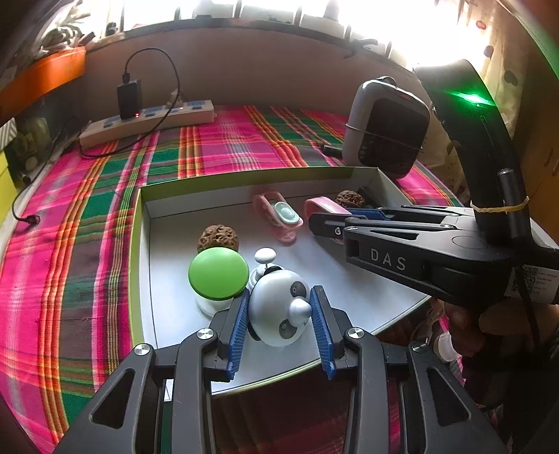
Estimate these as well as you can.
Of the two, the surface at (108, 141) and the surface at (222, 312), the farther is the surface at (108, 141).
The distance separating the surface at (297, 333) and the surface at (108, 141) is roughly thirty-nine centimetres.
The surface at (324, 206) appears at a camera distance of seventeen centimetres.
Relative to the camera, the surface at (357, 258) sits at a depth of eleven centimetres.
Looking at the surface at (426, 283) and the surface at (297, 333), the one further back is the surface at (297, 333).
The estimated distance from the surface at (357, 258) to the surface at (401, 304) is nine centimetres.
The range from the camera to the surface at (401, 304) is fifteen centimetres.
